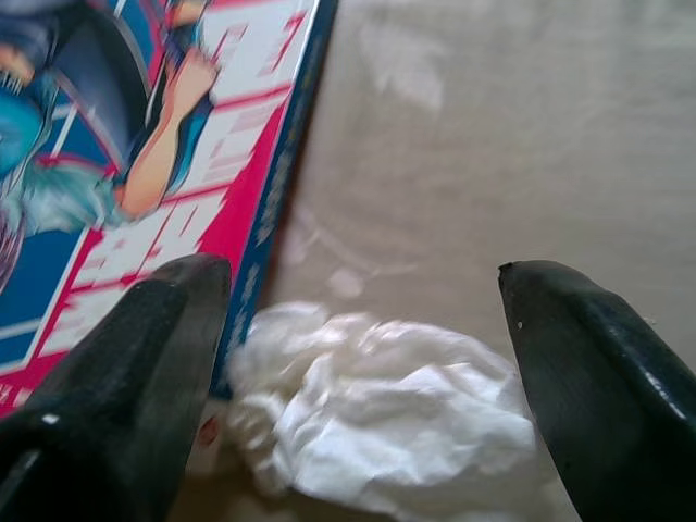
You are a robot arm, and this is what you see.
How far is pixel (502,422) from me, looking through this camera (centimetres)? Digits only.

8.4

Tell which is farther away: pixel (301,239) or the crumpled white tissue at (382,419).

pixel (301,239)

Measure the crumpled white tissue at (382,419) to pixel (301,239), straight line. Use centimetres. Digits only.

6.2

